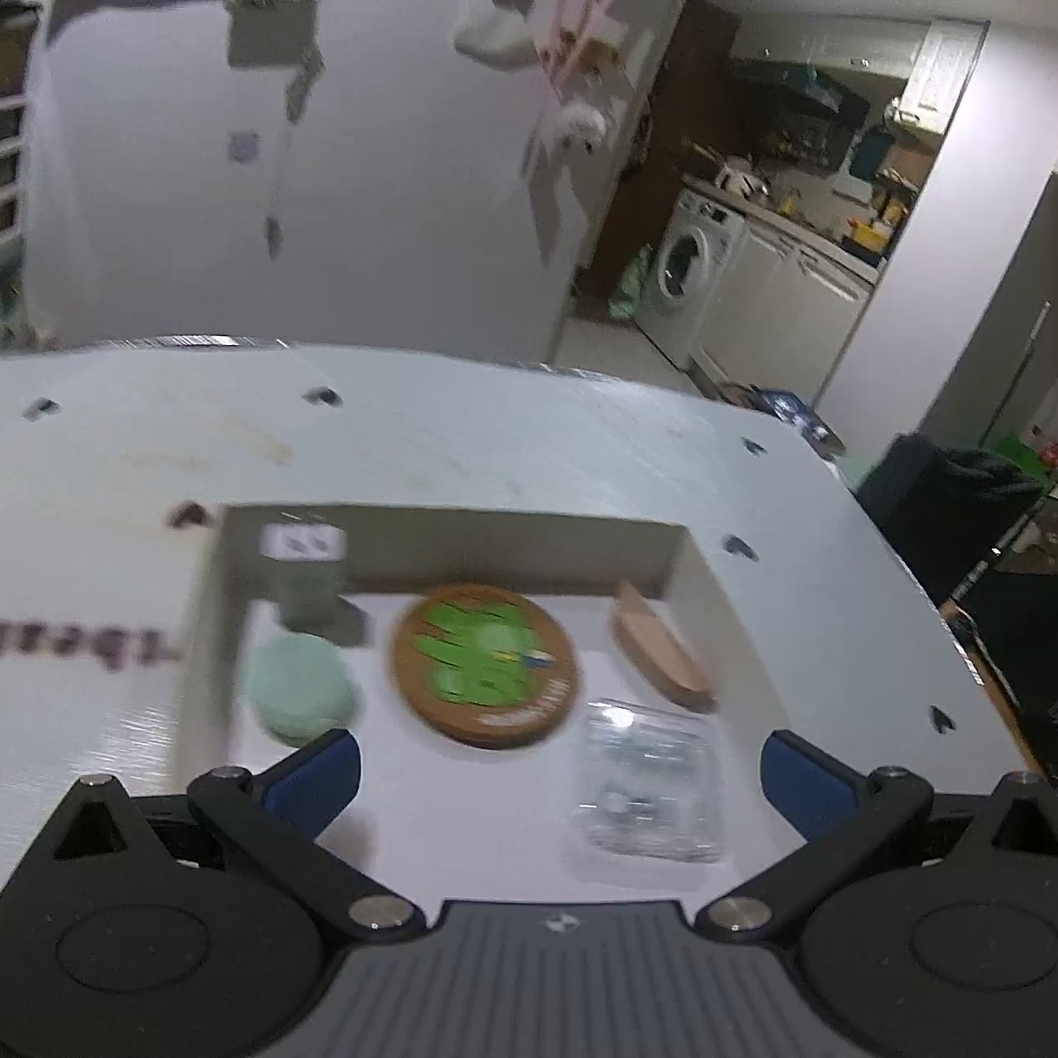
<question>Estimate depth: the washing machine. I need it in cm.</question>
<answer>238</answer>
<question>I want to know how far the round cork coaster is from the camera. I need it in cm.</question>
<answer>30</answer>
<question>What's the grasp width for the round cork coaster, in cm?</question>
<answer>10</answer>
